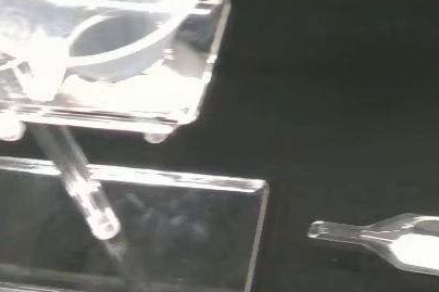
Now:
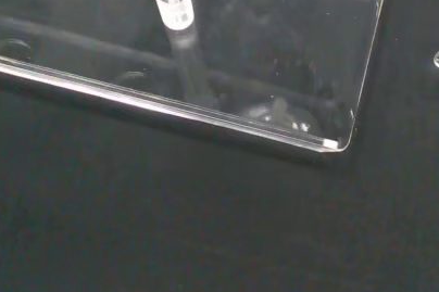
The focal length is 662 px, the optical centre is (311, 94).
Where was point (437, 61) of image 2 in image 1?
[310, 232]
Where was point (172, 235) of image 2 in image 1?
out of view
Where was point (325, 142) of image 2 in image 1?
out of view
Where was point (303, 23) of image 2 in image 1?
[206, 219]
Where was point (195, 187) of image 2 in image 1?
out of view
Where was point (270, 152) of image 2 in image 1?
out of view
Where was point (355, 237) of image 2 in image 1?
out of view
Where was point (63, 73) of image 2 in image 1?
[17, 286]
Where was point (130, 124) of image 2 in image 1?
out of view
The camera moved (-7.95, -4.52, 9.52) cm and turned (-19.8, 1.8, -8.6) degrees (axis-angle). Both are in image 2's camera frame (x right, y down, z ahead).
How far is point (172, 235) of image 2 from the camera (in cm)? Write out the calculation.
In image 1: out of view, so can't triangulate
Estimated depth ≈ 30.5 cm
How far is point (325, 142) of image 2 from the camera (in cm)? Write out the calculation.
In image 1: out of view, so can't triangulate
Estimated depth ≈ 32.5 cm
